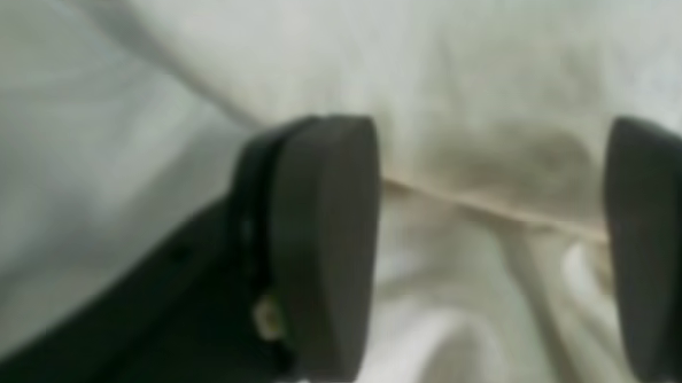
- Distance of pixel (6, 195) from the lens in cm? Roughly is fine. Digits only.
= 16
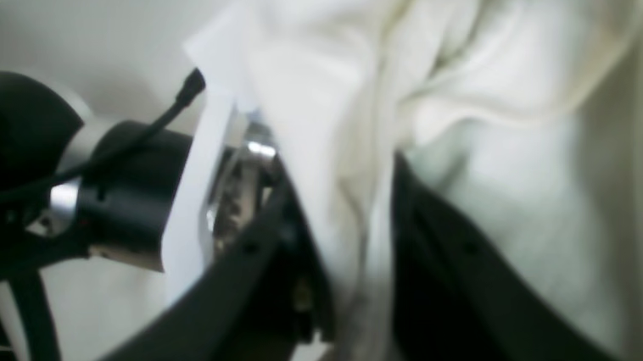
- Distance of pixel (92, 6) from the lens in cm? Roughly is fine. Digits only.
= 49
